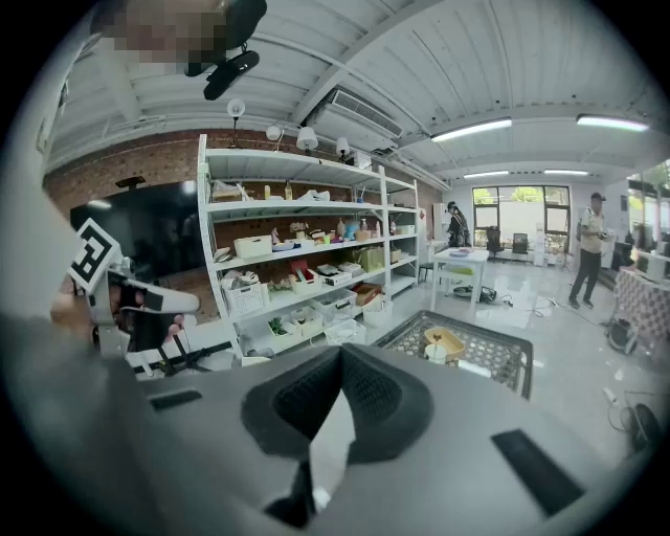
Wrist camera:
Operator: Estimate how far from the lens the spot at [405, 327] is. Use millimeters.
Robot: 768 millimeters.
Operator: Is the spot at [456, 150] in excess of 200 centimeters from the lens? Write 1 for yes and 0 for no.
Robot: 1
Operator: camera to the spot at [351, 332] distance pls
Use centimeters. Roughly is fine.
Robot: 158 centimeters.
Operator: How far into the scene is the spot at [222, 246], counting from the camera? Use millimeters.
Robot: About 1476 millimeters from the camera.
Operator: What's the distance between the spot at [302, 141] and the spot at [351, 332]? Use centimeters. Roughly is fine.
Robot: It's about 200 centimeters.
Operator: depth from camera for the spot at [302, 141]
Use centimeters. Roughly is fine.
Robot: 130 centimeters, roughly.
